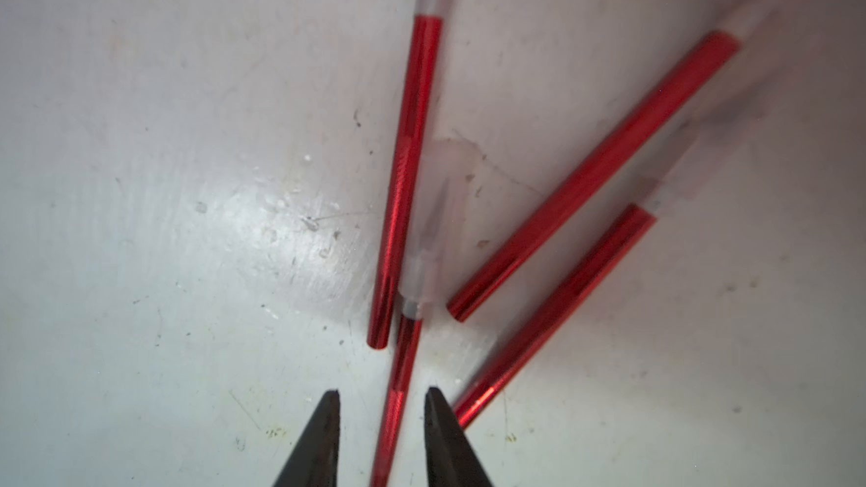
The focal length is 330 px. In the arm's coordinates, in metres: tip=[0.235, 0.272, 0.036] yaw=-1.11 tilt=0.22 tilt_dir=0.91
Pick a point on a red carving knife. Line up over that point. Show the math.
Red carving knife: pixel (397, 410)
Going straight down, the gripper lands at: (393, 352)
Error right in the picture ≈ 0.002 m
Error up in the picture ≈ -0.025 m
Picture right, in the arm's axes = (cos(yaw), sin(yaw)) = (cos(-1.11), sin(-1.11)) = (0.445, -0.896)
Picture up, in the arm's axes = (-sin(yaw), cos(yaw)) = (0.896, 0.445)
Move = error right × picture right + error up × picture up = 0.002 × (0.445, -0.896) + (-0.025) × (0.896, 0.445) = (-0.022, -0.013) m
Goal = tip + move = (0.235, 0.272) + (-0.022, -0.013) = (0.213, 0.259) m
Length of the move = √((-0.022)² + (-0.013)²) = 0.026 m
Lined up before moving (within 0.02 m)? 0.026 ≥ 0.02, so no
